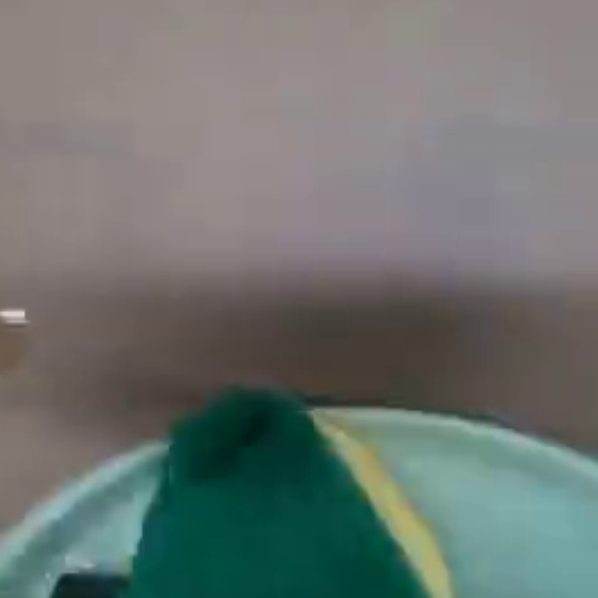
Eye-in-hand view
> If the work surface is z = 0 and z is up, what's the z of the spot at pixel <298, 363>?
Approximately 0.0 inches
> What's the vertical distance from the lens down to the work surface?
Approximately 6.4 inches
